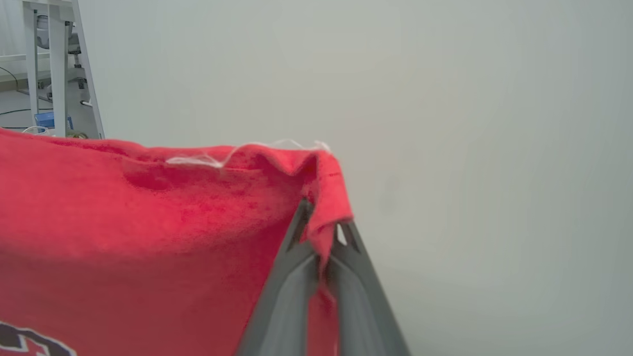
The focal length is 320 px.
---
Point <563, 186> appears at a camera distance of 408 millimetres.
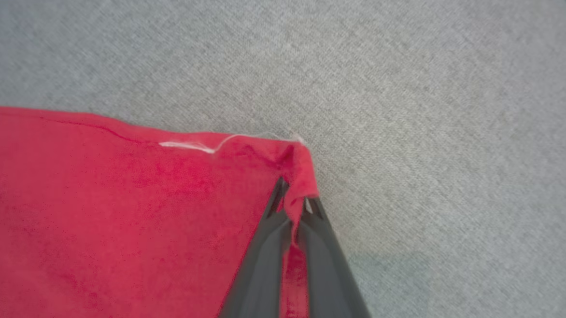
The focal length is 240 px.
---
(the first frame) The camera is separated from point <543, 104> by 382 millimetres.
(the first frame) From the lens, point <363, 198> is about 545 millimetres away.
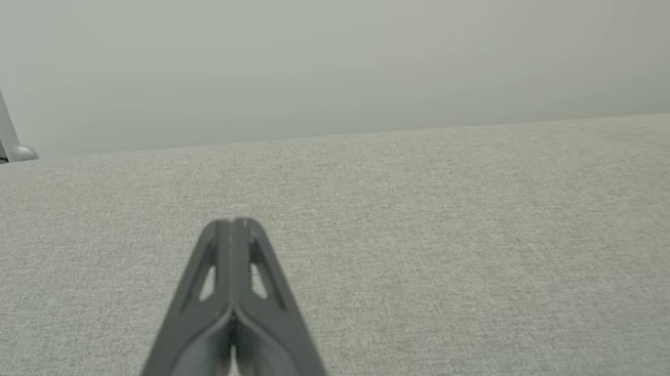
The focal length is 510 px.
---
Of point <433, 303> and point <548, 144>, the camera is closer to point <433, 303>.
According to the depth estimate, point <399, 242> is 347 millimetres from the camera.
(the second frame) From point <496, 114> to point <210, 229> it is 173 millimetres.
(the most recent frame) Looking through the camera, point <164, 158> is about 459 millimetres away.
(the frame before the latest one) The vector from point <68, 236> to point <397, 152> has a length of 177 millimetres.
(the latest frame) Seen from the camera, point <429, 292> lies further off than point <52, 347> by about 52 millimetres.
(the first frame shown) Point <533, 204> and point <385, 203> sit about 208 millimetres from each other.
